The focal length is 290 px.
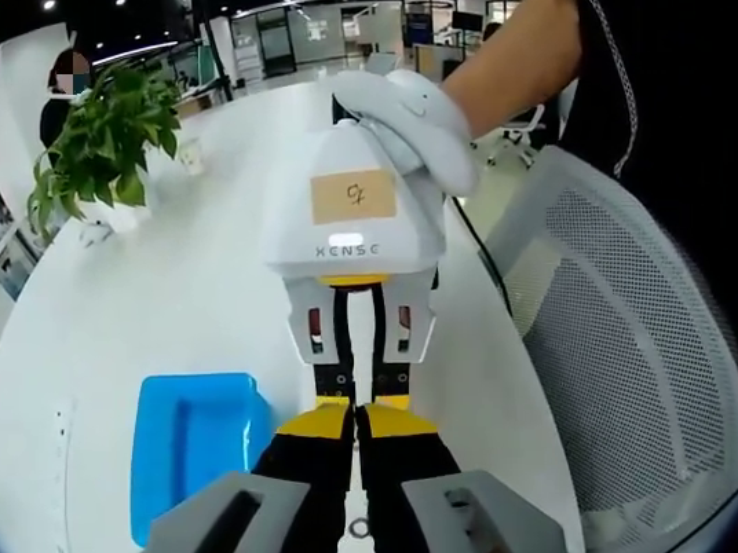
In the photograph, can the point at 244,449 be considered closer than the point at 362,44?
Yes

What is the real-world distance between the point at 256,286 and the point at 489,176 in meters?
1.952

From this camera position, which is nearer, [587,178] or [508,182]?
[587,178]

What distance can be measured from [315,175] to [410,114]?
3.6 centimetres

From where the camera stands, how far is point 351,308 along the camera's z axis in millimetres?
305

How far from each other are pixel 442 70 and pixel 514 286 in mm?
4969

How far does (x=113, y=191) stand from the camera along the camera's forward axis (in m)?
0.353

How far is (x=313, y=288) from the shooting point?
0.156 metres

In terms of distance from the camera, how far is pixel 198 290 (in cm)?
33.6

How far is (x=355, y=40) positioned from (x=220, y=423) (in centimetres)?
598.3

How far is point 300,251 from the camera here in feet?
0.283

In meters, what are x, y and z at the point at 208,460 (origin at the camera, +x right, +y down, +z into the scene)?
(-0.142, 0.167, 0.194)

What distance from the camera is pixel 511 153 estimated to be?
2.085 metres

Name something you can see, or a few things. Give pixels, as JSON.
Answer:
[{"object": "washer", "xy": [360, 527]}, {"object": "grey mesh chair", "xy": [624, 356]}]

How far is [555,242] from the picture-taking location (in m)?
0.273

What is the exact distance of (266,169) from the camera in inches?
21.78

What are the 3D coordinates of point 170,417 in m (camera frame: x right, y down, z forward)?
(-0.192, 0.139, 0.210)

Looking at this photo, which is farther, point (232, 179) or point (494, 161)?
point (494, 161)
